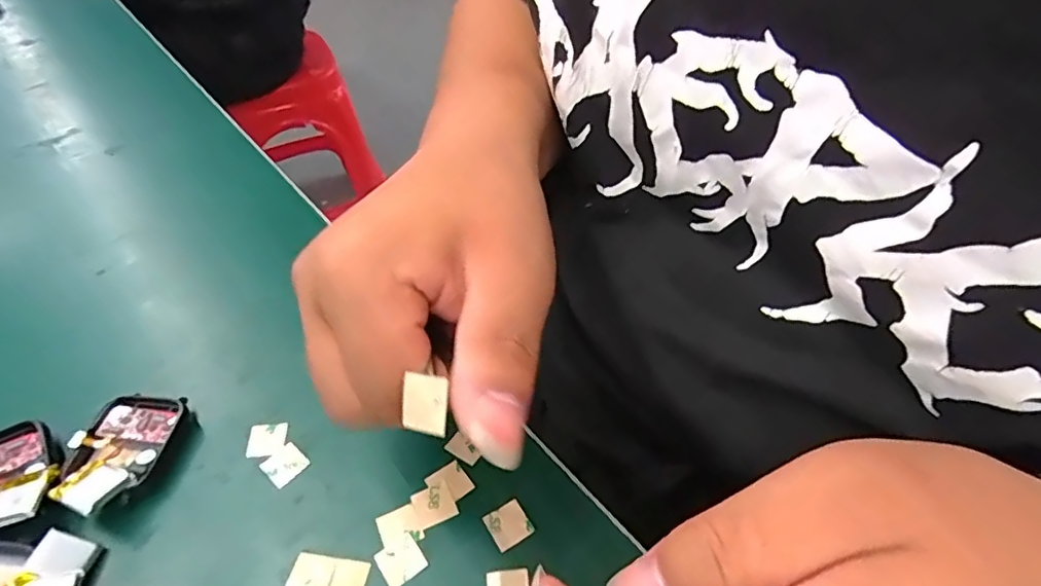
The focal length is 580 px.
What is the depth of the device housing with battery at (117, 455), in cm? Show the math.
Edges: (154, 396), (79, 514)
Actual size ≈ 5.8 cm
Size in the image = √((154 - 79)² + (514 - 396)²) = 140 px
Distance from the camera = focal length × actual size / size in the image = 580 × 5.8 / 140 = 24.0 cm
